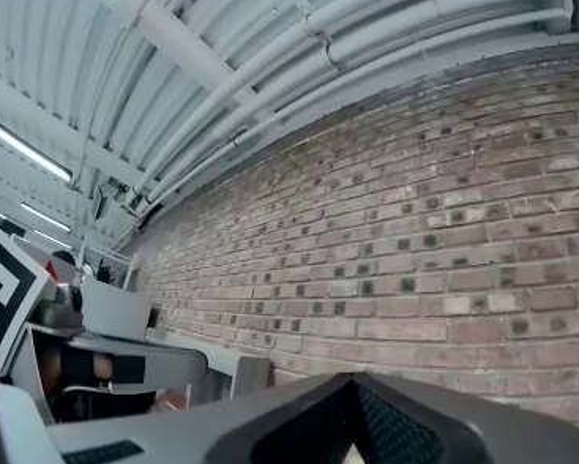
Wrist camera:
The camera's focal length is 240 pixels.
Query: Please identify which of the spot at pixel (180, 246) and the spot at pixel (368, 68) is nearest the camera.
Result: The spot at pixel (368, 68) is in front.
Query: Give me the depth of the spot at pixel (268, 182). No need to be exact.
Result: It's roughly 128 centimetres from the lens.
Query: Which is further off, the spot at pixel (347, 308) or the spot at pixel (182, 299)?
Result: That would be the spot at pixel (182, 299).
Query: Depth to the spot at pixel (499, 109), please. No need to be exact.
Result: Somewhere near 56 centimetres.
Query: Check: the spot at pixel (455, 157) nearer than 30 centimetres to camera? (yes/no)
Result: no
